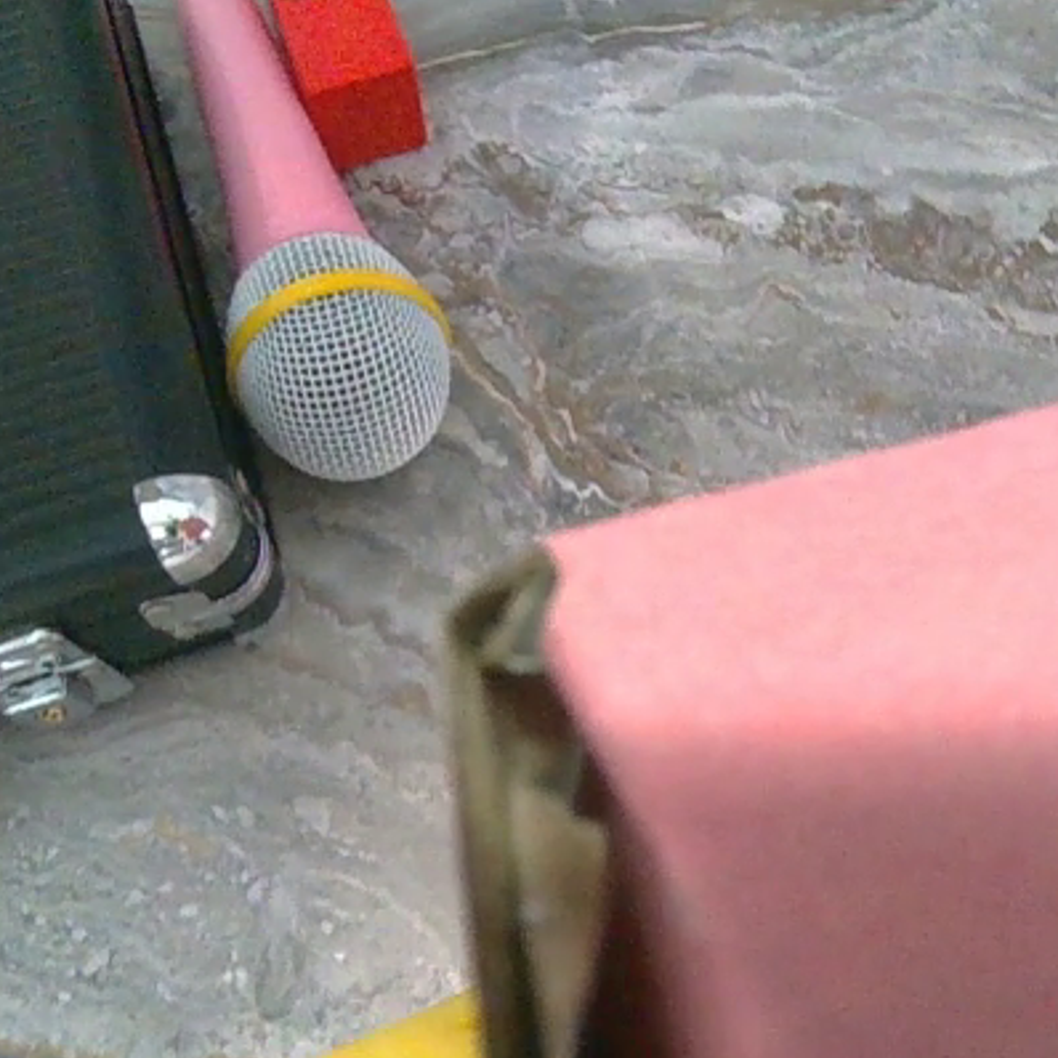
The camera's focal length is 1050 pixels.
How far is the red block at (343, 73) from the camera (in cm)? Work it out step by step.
Real size ≈ 3.1 cm
Edges: (295, 89), (409, 53)
Apparent size = √((409 − 295)² + (89 − 53)²) = 120 px
Distance from the camera = focal length × real size ÷ apparent size = 1050 × 3.1 ÷ 120 = 27.1 cm
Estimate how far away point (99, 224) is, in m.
0.21
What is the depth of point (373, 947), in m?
0.23
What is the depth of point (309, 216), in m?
0.24
